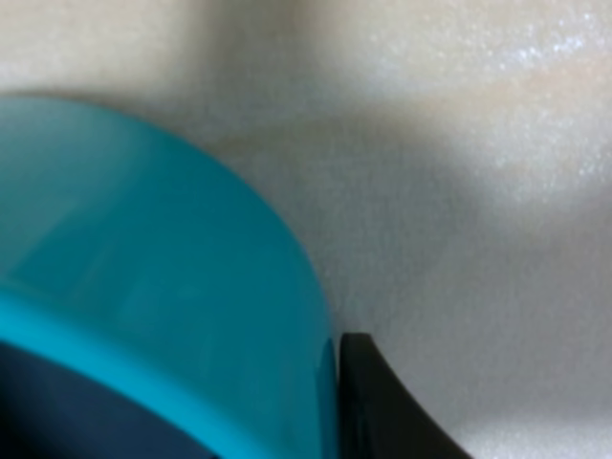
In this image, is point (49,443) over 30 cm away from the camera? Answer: No.
